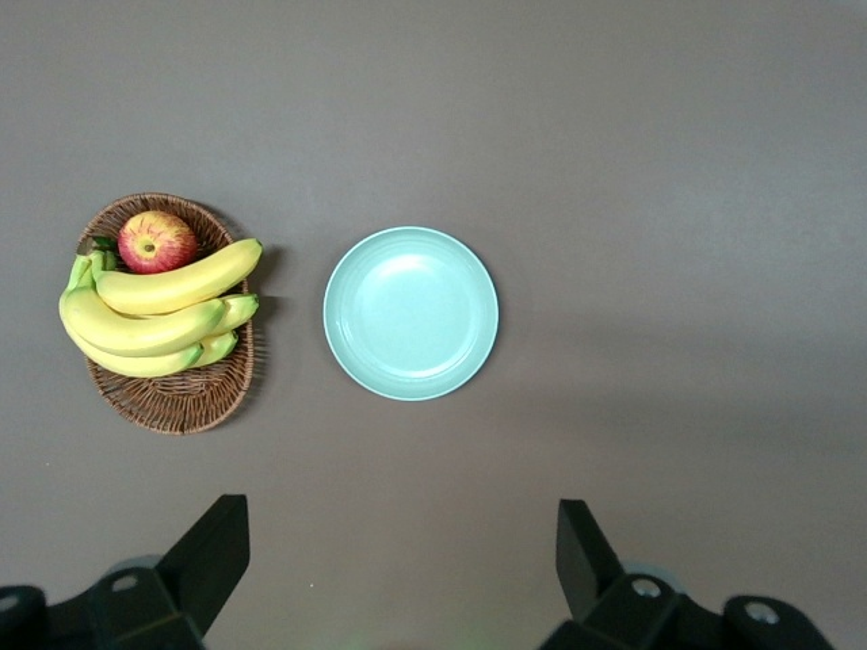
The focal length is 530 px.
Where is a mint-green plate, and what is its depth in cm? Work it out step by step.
Location: (411, 314)
Endpoints: (411, 226), (411, 400)
Size in pixels = 400 − 226 = 174 px
True size ≈ 19.9 cm
Distance = focal length × true size ÷ size in pixels = 530 × 19.9 ÷ 174 = 60.6 cm
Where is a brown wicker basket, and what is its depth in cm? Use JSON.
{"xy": [184, 402], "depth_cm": 63.8}
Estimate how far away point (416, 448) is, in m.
0.647
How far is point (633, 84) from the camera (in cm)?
57.2
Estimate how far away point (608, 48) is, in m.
0.568
